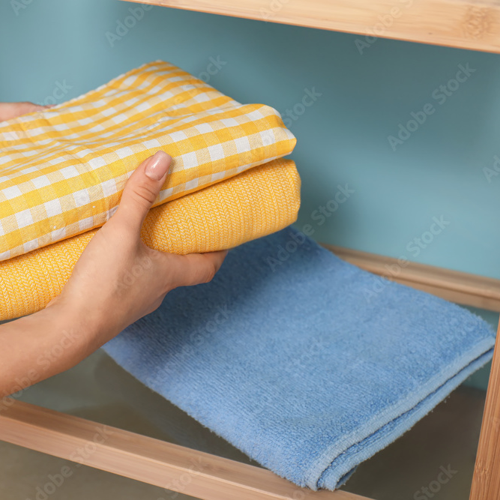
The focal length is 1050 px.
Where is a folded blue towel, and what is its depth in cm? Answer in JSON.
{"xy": [303, 357], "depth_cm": 82.2}
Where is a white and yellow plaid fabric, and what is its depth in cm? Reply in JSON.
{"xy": [78, 160], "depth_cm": 68.1}
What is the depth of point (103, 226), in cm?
67.7
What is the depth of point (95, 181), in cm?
67.3
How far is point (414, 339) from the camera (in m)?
0.839
